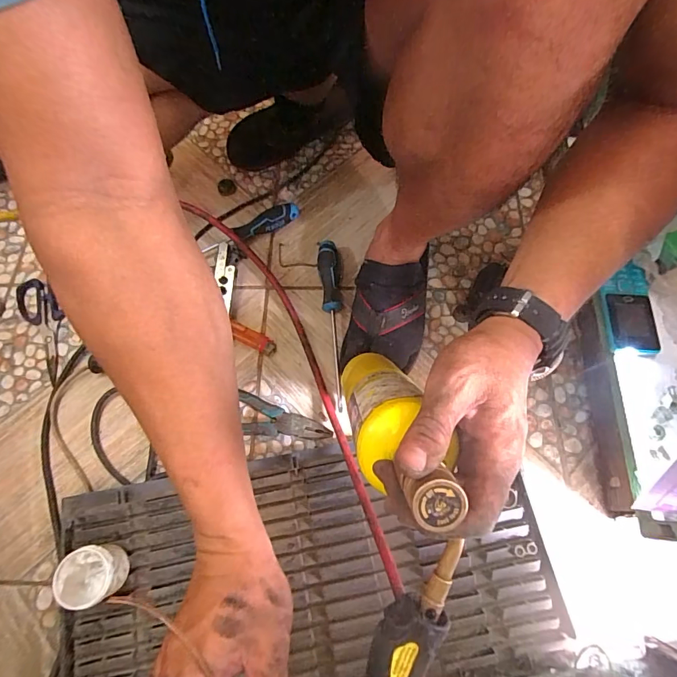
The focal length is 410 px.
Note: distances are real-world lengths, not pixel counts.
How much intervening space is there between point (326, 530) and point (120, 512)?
242 mm

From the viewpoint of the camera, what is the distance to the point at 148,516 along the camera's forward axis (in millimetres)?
484

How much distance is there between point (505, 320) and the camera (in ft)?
0.896

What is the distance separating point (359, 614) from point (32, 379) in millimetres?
531

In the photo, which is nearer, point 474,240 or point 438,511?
point 438,511

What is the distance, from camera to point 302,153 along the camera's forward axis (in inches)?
28.37

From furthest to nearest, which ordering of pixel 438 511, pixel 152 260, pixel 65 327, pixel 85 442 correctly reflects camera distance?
pixel 65 327 > pixel 85 442 > pixel 152 260 > pixel 438 511

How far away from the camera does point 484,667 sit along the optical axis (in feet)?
1.426

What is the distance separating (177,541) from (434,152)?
0.485 meters

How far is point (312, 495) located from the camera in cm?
49.8

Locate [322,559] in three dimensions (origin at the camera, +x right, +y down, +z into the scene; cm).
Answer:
(-1.8, 25.2, 47.1)

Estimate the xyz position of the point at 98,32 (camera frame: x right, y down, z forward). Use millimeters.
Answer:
(-122, -156, 211)

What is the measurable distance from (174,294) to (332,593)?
1.246 feet

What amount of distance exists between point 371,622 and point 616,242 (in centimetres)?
44.4

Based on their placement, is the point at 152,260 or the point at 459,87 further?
the point at 152,260

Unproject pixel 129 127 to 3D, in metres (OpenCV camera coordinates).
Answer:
(-0.123, -0.124, 0.243)

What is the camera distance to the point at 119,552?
0.453 meters

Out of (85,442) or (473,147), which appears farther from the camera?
(85,442)

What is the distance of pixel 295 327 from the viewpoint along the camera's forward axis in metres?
0.595

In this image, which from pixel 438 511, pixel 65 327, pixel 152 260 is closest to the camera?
pixel 438 511

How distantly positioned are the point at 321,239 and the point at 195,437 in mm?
456

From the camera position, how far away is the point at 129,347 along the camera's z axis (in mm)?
258

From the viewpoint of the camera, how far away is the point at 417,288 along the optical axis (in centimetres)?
55.8
